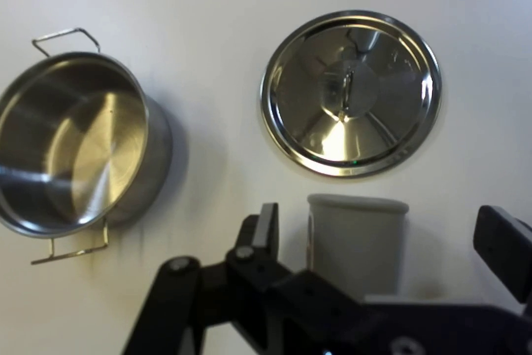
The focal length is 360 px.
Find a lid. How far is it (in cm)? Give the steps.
Location: (366, 103)
Edges: (261, 103), (440, 83)
Size in the image = sqrt((440 - 261)^2 + (103 - 83)^2) = 180 px
Actual size: about 10.0 cm
Distance from the camera = focal length * actual size / size in the image = 360 * 10.0 / 180 = 20.0 cm
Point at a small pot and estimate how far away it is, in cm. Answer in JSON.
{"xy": [159, 153], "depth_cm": 19.8}
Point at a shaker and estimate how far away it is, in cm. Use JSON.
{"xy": [357, 242], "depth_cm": 15.0}
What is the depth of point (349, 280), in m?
0.15
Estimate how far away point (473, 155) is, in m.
0.19
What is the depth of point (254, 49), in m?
0.22
